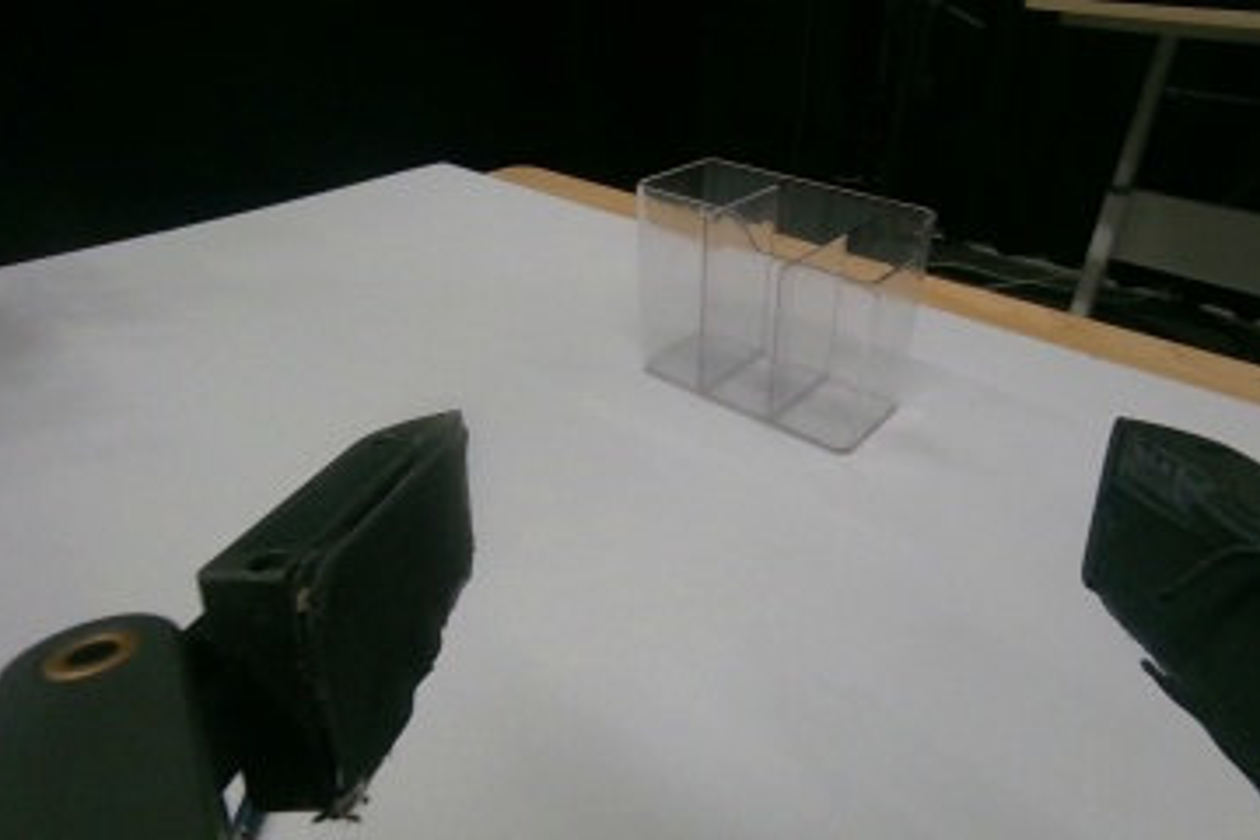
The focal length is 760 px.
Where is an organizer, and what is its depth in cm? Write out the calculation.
Position in the image: (761, 323)
Endpoints: (643, 273), (908, 336)
Span in the image = sqrt((908 - 643)**2 + (336 - 273)**2) = 272 px
Real span ~ 13.1 cm
Distance = focal length * real span / span in the image = 760 * 13.1 / 272 = 36.6 cm
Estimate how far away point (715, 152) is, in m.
1.692
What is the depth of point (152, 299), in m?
0.467
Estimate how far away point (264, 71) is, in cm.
105.9
